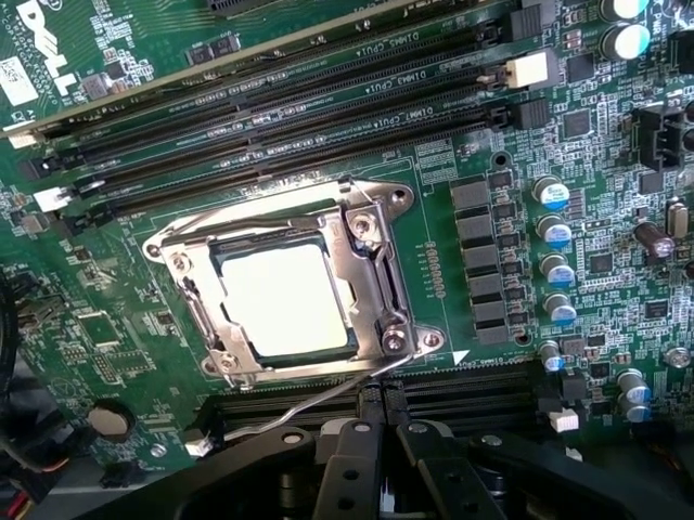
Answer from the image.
How far away does the cpu near (283, 299) sit from the point where this was shot?
A. 7 centimetres B. 15 centimetres
Answer: B. 15 centimetres
Tell me the distance from the viewpoint to point (594, 483).
A. 13 centimetres B. 23 centimetres C. 8 centimetres
Answer: C. 8 centimetres
how far is it the cpu near (283, 299) to the green motherboard near (98, 347)
A. 17 centimetres B. 10 centimetres C. 6 centimetres
Answer: B. 10 centimetres
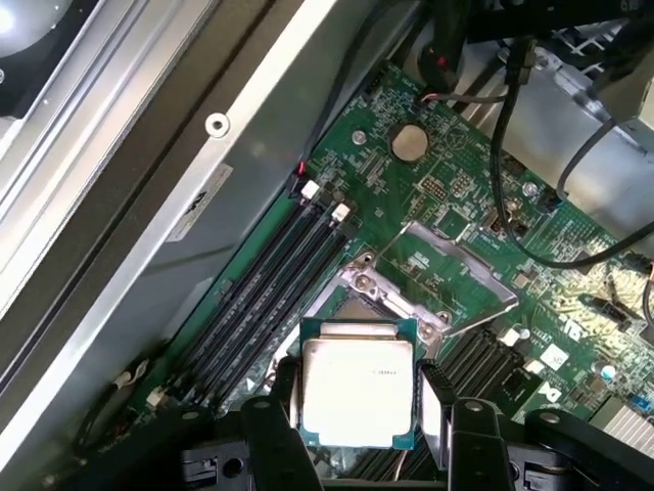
How far away does the socket near (353, 305) sit from the point where this was shot?
A. 93 centimetres B. 23 centimetres C. 46 centimetres
Answer: B. 23 centimetres
Tell me the distance from the viewpoint to point (368, 340).
A. 21 centimetres B. 15 centimetres C. 29 centimetres
Answer: B. 15 centimetres
how far is it the socket near (353, 305) to point (504, 29)
A. 17 centimetres B. 31 centimetres
Answer: A. 17 centimetres
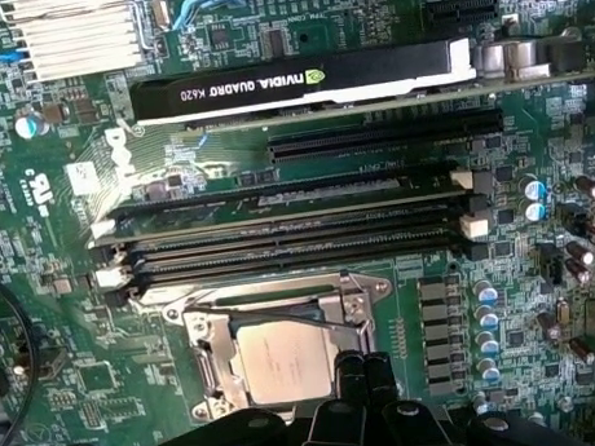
How far away does the finned heatsink near (65, 1) sit from the point where this was shot?
A. 4 centimetres B. 2 centimetres C. 18 centimetres D. 8 centimetres
Answer: C. 18 centimetres
Tell me the distance from the viewpoint to the cpu near (278, 361).
A. 23 centimetres B. 41 centimetres
Answer: A. 23 centimetres
how far is it the finned heatsink near (65, 1) to the cpu near (278, 361)
A. 47 centimetres B. 17 centimetres C. 28 centimetres
Answer: B. 17 centimetres
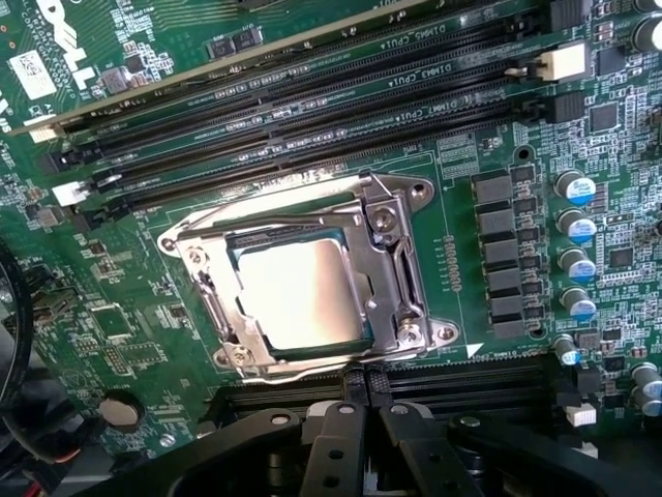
How far away does the green motherboard near (145, 310) sit from the point where this was shot?
A. 17 centimetres B. 28 centimetres
Answer: A. 17 centimetres
Tell me the distance from the viewpoint to the cpu near (303, 293).
A. 8 centimetres B. 4 centimetres C. 15 centimetres D. 2 centimetres
Answer: C. 15 centimetres
how far is it the socket near (311, 273) to the cpu near (303, 293)
Roughly is fine.
Answer: 1 centimetre
